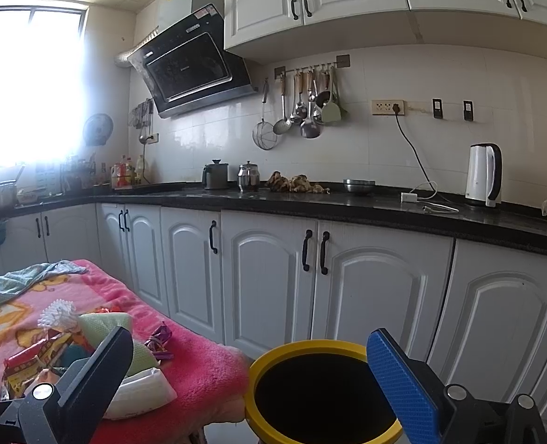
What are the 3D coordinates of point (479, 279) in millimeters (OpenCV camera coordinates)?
(531, 129, 585)

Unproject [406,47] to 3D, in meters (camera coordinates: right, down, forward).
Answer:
(0.640, -0.837, 1.071)

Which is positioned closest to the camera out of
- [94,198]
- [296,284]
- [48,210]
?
[296,284]

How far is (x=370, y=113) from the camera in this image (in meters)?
1.24

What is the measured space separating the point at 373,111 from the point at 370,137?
0.13m

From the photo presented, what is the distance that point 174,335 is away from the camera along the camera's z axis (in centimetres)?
43.1

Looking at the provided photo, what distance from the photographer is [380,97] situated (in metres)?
1.20

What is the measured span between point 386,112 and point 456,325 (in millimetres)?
960

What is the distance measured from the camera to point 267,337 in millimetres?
1018

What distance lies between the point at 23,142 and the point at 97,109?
76.9 centimetres

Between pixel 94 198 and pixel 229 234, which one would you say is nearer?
pixel 229 234

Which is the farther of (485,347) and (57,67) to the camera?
(57,67)

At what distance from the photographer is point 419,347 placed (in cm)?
69.2

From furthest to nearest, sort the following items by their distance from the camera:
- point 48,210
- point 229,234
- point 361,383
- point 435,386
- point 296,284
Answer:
point 48,210, point 229,234, point 296,284, point 361,383, point 435,386

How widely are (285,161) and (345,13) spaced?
0.84m

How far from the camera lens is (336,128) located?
1345 mm

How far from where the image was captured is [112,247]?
5.528 feet

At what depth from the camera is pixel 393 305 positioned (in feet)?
2.41

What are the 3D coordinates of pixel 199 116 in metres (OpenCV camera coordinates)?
(-0.504, -0.751, 1.870)

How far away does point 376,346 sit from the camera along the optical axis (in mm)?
101

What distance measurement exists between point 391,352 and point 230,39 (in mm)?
1531

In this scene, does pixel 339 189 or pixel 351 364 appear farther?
pixel 339 189

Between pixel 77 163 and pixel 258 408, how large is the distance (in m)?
2.47
